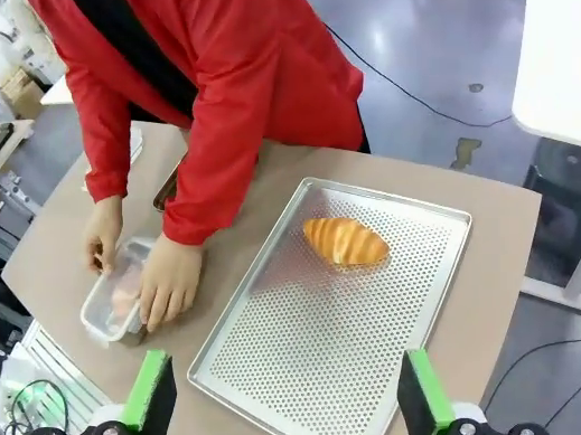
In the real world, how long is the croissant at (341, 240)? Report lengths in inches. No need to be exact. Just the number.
5

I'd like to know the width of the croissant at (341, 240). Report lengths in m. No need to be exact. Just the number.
0.07

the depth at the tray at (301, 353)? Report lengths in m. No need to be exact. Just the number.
0.57

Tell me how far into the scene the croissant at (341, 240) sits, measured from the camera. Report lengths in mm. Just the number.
589

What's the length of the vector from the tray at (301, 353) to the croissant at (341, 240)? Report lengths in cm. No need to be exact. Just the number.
17

